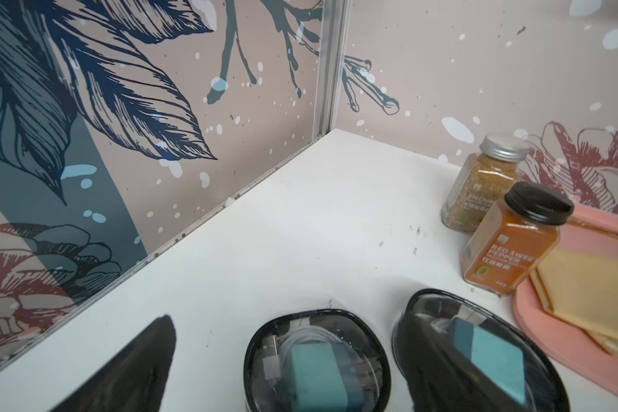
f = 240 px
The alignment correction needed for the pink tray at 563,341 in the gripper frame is 24.8 cm right and 12.4 cm down.
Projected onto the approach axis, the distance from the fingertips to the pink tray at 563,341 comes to 7.4 cm.
